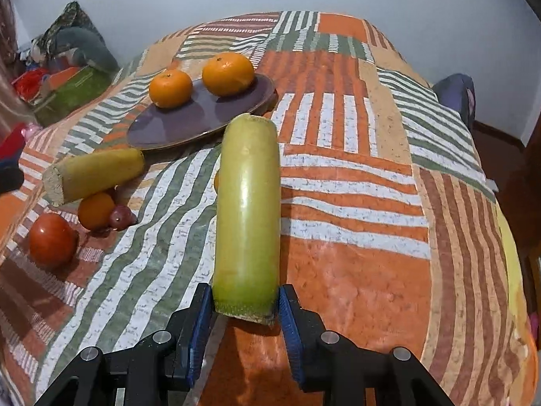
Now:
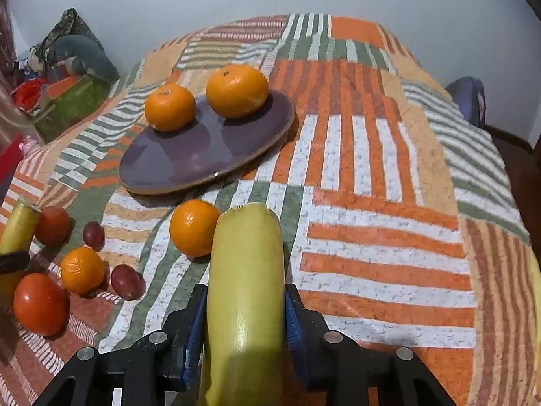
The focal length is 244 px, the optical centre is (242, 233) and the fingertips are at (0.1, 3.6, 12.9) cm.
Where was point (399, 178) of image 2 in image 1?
[357, 136]
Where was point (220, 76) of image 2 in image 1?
[214, 61]
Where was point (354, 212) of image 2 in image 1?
[316, 156]
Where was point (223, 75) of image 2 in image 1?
[216, 61]
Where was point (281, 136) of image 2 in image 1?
[260, 105]
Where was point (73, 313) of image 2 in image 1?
[81, 245]
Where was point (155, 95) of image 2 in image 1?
[158, 78]
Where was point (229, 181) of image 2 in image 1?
[218, 141]
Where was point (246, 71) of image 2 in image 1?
[236, 57]
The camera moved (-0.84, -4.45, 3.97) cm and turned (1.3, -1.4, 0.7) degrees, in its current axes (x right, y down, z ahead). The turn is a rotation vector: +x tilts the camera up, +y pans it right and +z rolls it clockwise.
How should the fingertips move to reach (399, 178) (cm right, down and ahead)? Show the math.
Same point in image 1: (357, 136)
Lens distortion: too large to triangulate
Estimated depth ≈ 15.1 cm
Right of the camera ≈ 11.7 cm
Down from the camera ≈ -4.1 cm
Offset = (right, down, depth) − fingertips = (11.7, -4.1, 15.1) − (0.1, 3.6, 12.9) = (11.6, -7.7, 2.2) cm
Would closing now pinch that exact spot? no
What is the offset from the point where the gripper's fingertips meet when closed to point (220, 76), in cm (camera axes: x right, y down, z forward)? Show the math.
Same point in image 1: (214, 61)
Lens distortion: too large to triangulate
Estimated depth ≈ 21.4 cm
Right of the camera ≈ -2.3 cm
Down from the camera ≈ -16.2 cm
Offset = (right, down, depth) − fingertips = (-2.3, -16.2, 21.4) − (0.1, 3.6, 12.9) = (-2.4, -19.8, 8.5) cm
Would closing now pinch that exact spot? no
